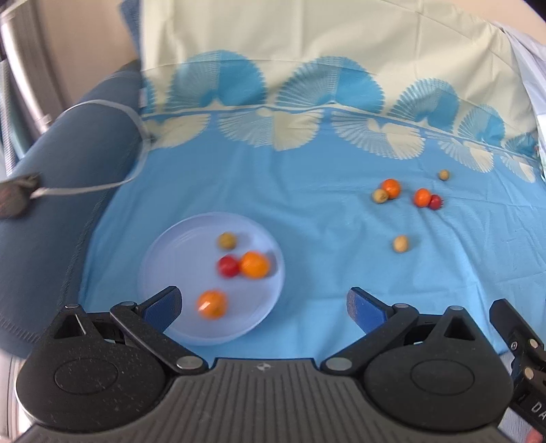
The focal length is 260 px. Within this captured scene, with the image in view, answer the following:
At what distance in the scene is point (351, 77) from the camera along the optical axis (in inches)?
21.00

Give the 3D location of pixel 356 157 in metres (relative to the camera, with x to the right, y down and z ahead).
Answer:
(0.196, -0.153, 0.514)

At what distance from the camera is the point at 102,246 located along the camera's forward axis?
0.378 meters

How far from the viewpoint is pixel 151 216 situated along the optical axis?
416 millimetres

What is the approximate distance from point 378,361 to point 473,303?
403mm

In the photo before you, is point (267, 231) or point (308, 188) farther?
point (308, 188)

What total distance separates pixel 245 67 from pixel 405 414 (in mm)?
658

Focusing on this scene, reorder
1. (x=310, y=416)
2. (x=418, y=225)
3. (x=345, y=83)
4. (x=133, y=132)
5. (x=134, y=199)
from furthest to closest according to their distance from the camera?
(x=345, y=83) > (x=133, y=132) > (x=134, y=199) > (x=418, y=225) > (x=310, y=416)

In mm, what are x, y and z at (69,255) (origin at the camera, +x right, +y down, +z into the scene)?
(-306, 43, 307)

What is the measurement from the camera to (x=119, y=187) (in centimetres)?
44.7

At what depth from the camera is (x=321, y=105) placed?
0.564 metres

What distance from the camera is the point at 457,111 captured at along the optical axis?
0.538 metres

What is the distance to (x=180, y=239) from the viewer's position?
37.6 cm

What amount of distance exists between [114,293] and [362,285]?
0.367 meters

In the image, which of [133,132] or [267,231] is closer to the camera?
[267,231]

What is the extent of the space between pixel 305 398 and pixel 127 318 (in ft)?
0.223

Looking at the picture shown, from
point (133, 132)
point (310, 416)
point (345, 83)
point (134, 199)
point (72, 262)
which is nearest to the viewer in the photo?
point (310, 416)

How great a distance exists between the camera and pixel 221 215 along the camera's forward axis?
0.391 meters

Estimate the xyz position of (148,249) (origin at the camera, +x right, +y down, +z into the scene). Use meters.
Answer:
(-0.188, 0.034, 0.374)

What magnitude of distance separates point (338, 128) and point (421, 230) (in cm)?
31.7

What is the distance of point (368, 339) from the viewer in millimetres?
70

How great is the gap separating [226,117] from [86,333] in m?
0.622

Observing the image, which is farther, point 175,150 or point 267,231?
point 175,150
